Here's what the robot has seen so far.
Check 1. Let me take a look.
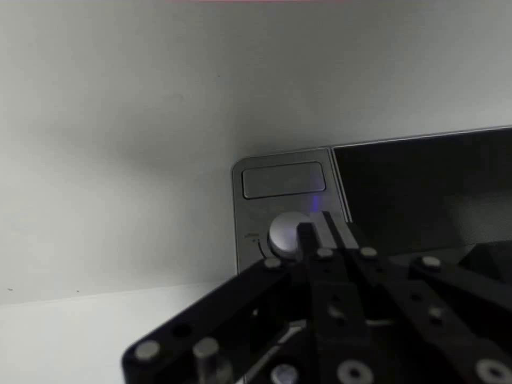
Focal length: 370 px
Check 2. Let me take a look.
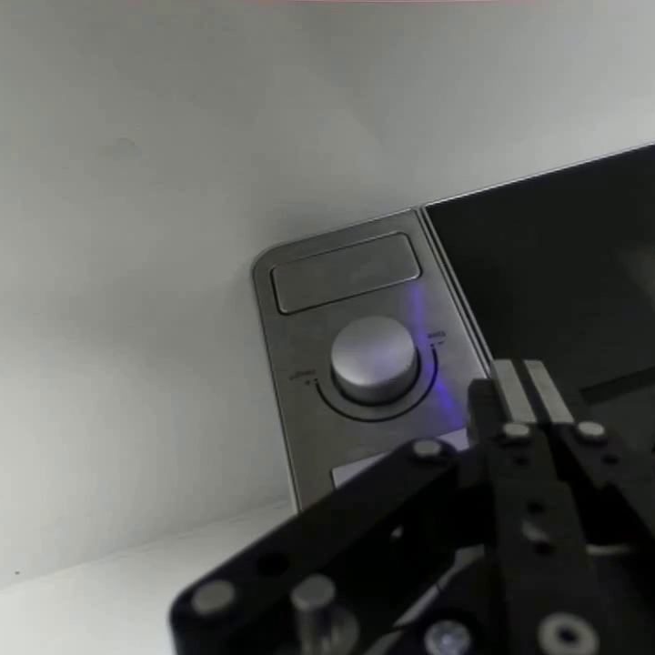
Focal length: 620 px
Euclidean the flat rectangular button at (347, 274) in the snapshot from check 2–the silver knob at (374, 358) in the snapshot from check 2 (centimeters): 5
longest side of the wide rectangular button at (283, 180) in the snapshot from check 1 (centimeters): 6
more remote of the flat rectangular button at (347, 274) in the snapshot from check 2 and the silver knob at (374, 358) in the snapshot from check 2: flat rectangular button
